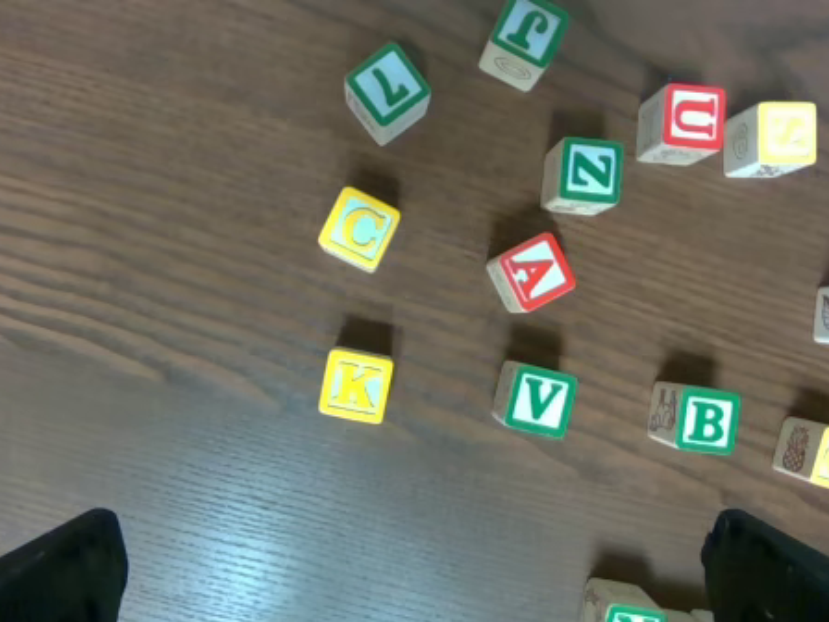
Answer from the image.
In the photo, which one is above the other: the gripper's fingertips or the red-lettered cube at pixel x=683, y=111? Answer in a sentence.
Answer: The red-lettered cube at pixel x=683, y=111 appears above the gripper's fingertips in the photo.
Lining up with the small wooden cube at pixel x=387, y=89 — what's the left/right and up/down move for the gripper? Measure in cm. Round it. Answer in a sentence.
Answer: To face the small wooden cube at pixel x=387, y=89 head-on, the hand should translate 1 cm left and 5 cm up.
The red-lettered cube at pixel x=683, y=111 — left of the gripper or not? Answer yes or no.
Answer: no
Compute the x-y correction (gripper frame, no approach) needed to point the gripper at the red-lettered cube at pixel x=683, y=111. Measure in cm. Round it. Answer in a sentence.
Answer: The in-plane displacement from the gripper axis to the red-lettered cube at pixel x=683, y=111 amounts to 13 cm right and 4 cm up.
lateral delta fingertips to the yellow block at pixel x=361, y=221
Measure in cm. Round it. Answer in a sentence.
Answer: Measured left/right from the fingertips, the yellow block at pixel x=361, y=221 sits 2 cm left.
